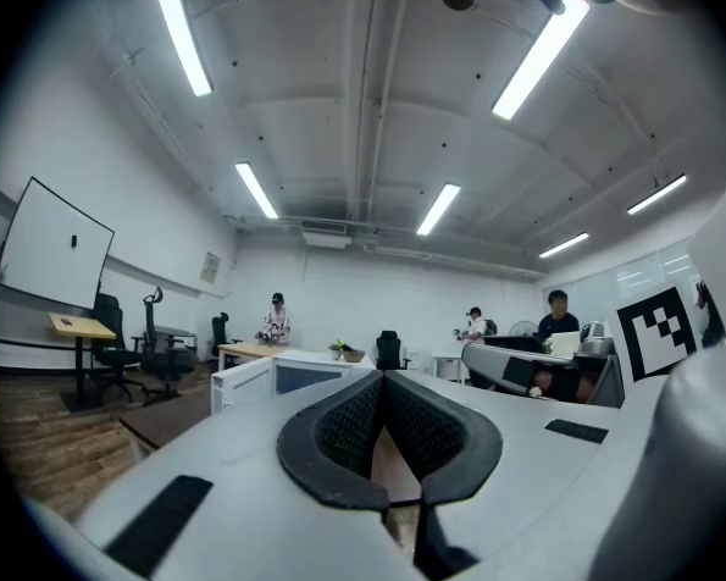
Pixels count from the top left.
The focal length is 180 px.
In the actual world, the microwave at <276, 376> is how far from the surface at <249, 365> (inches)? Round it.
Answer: I'd say 9 in.
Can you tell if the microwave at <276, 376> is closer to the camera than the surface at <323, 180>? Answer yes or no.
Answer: yes
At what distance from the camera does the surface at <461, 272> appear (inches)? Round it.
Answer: Its depth is about 164 in.
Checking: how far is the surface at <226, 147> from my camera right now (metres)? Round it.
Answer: About 1.95 m.
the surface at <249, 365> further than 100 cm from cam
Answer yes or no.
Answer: no
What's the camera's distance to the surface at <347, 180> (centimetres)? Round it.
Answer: Roughly 265 cm.
